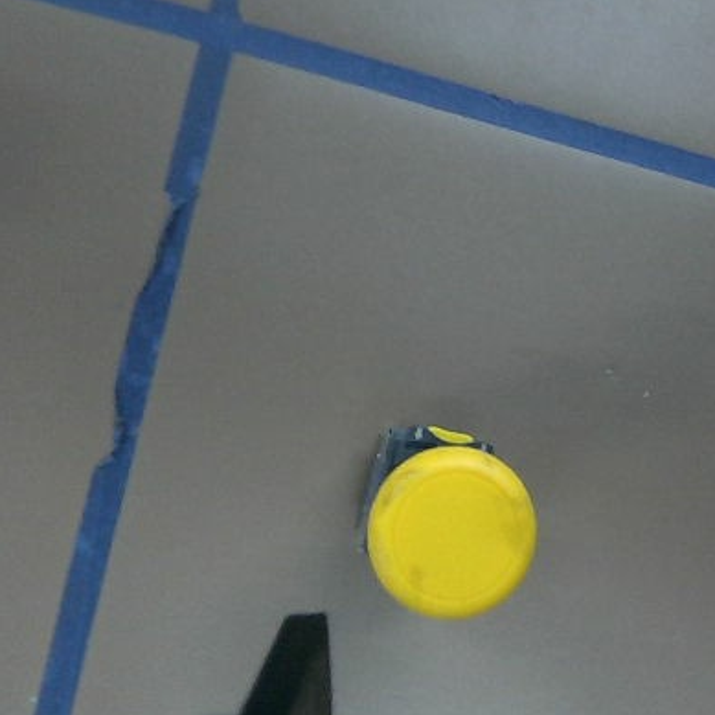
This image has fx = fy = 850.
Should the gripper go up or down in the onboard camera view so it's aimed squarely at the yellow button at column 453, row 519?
up

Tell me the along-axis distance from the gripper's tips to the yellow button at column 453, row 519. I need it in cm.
3.1 cm

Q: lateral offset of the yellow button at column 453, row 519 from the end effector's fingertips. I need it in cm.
left: 1.6 cm

